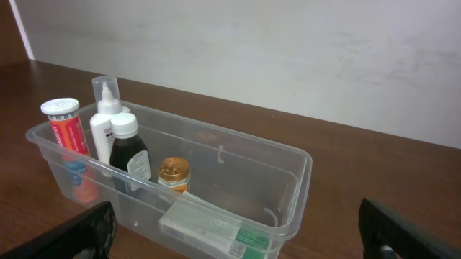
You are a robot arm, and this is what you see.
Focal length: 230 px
For my lab report, what is the width of the gold lid (cm)? Just the number.

3.7

What is the distance between the camera and the container seen at (250, 175) (cm)? Just the number.

30.9

What is the Euclidean distance between the gold lid seen at (173, 172) and the container seen at (250, 175) (cm)? Just the number.

10.0

